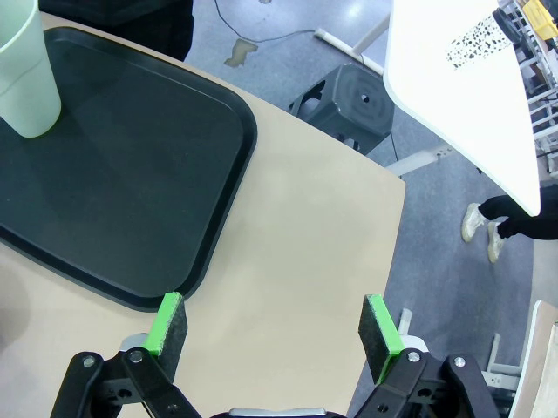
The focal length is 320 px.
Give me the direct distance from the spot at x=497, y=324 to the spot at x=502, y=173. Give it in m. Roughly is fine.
1.80 meters
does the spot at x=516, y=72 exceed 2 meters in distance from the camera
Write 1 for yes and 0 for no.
0
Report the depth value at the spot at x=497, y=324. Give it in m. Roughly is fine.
1.78 meters
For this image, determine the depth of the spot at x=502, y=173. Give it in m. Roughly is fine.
0.59 meters
